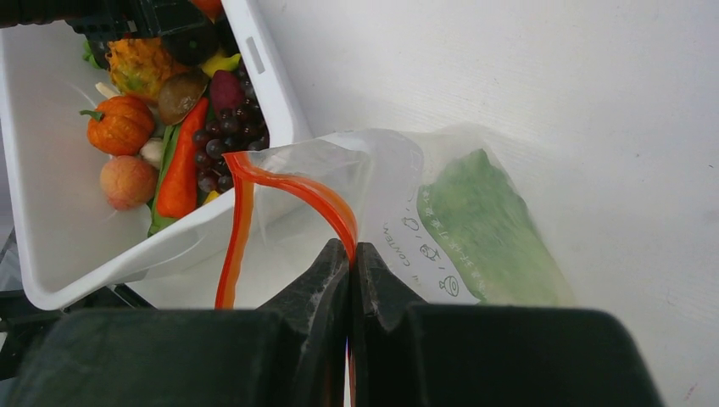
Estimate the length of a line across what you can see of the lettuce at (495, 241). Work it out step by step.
Actual size ~ 8.2 cm
Opposite edges: (456, 267), (530, 218)
Apparent size = sqrt((530 - 456)**2 + (267 - 218)**2) = 89 px
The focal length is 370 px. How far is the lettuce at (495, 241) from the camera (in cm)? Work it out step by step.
Distance = focal length * actual size / apparent size = 370 * 8.2 / 89 = 34.1 cm
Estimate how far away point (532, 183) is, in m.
0.346
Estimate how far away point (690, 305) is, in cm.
29.1
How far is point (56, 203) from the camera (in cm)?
40.0
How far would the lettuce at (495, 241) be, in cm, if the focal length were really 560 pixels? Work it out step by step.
Distance = focal length * actual size / apparent size = 560 * 8.2 / 89 = 51.6 cm
